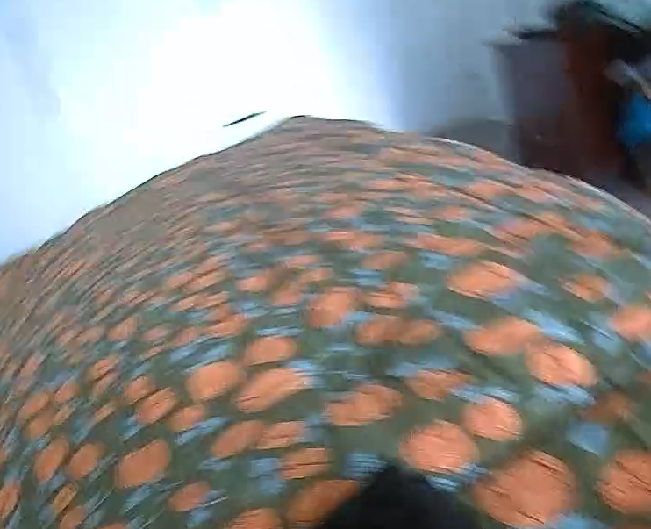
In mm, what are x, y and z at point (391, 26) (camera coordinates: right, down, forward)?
(259, -1213, 2541)

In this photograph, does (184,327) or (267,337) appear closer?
(267,337)

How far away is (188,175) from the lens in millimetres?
1460

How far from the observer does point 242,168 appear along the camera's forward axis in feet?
3.984

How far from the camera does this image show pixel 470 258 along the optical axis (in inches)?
17.27

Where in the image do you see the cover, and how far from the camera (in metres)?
[359, 333], 0.427 metres

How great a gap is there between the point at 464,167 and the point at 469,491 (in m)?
0.560

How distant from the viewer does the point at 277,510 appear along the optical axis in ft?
0.921

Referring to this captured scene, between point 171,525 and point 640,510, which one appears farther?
point 171,525

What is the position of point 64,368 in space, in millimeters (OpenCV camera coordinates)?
(-329, 104, 611)

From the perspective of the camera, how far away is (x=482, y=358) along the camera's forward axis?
0.326 m

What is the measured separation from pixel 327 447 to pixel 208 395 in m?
0.152

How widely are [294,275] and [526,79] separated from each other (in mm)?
1489

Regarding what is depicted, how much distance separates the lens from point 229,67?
7.352 feet

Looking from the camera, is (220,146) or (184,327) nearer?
(184,327)

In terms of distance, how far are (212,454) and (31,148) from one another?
86.12 inches

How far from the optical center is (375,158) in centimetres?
87.5

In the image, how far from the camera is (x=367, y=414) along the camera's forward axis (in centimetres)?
32.7
